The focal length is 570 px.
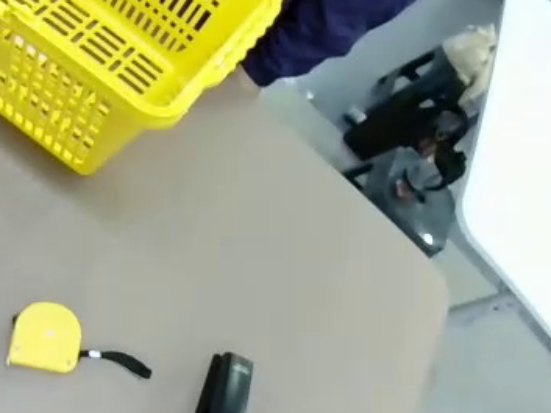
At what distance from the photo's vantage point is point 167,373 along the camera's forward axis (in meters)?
0.505

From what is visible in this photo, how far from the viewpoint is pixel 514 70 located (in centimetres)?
120.2

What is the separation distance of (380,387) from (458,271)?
65.05 inches

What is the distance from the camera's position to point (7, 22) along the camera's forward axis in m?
0.348

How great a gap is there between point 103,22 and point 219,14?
5.65 inches

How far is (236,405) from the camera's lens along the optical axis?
48.5 cm

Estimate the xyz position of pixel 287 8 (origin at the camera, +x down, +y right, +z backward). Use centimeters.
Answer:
(-28.9, 2.4, -79.6)

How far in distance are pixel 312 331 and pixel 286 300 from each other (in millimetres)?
46

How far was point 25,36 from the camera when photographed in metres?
0.353

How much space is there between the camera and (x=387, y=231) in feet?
2.404

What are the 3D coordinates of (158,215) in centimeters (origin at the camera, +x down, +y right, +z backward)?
(0.9, -11.7, -56.0)

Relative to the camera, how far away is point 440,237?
1.573 meters

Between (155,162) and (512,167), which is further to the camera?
(512,167)

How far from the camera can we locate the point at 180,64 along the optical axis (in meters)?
0.626

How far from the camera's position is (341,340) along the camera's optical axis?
629 mm

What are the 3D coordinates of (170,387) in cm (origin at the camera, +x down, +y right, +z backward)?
(16.8, -9.5, -50.1)

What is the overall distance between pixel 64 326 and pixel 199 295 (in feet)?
0.481

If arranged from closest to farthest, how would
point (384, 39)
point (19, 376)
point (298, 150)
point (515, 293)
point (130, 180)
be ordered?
point (19, 376) → point (130, 180) → point (298, 150) → point (515, 293) → point (384, 39)

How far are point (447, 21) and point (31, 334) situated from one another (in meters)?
3.092

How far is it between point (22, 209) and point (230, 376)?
0.247 m

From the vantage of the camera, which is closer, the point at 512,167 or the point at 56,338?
the point at 56,338

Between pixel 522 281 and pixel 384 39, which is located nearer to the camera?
pixel 522 281

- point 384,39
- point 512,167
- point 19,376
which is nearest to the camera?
point 19,376
